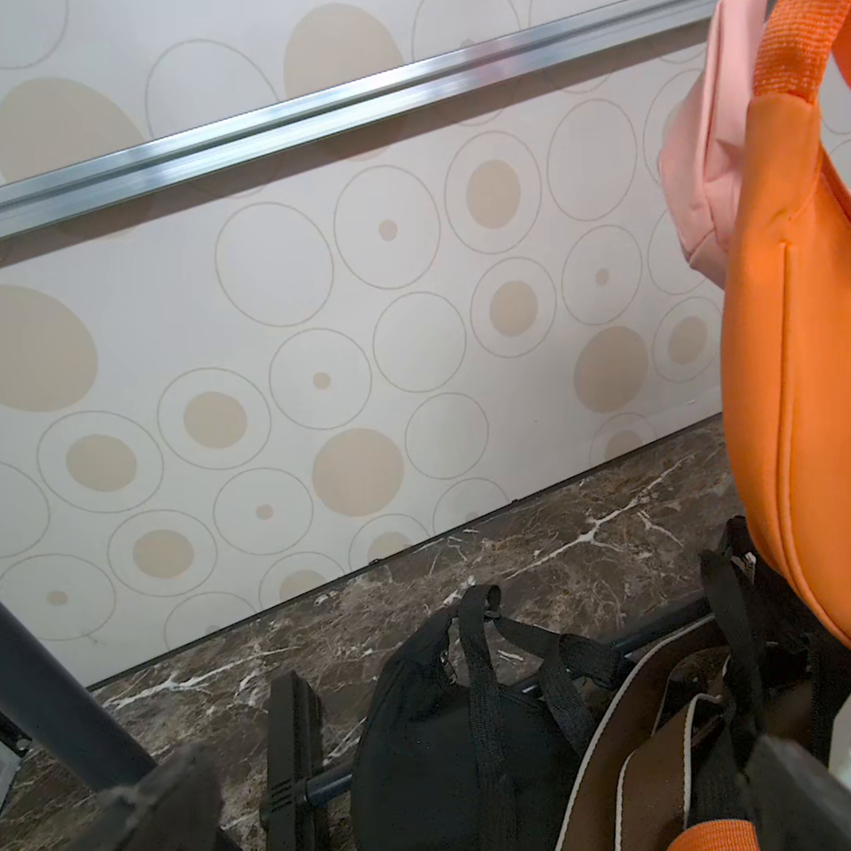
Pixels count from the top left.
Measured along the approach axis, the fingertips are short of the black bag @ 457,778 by 17.7 centimeters.
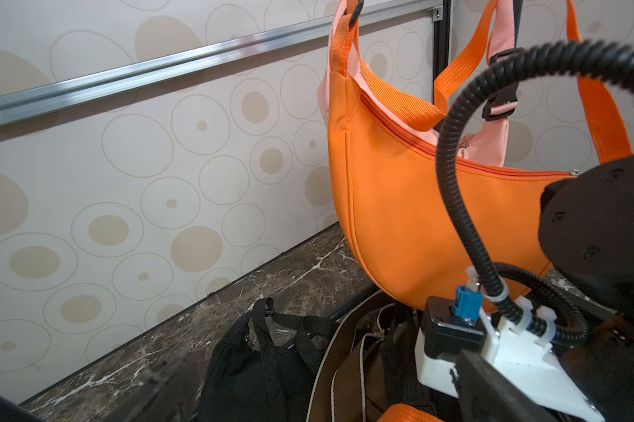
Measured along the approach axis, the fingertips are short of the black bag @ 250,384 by 16.8 centimeters.
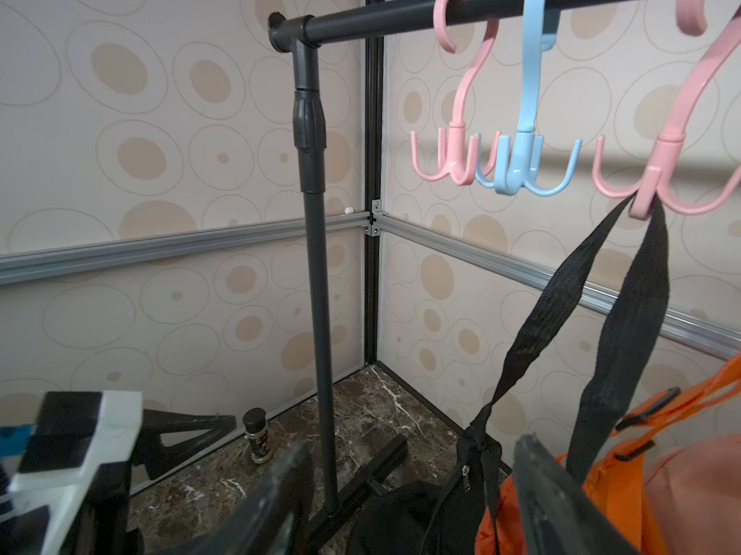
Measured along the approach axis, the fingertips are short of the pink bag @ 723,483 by 10.4 centimeters.
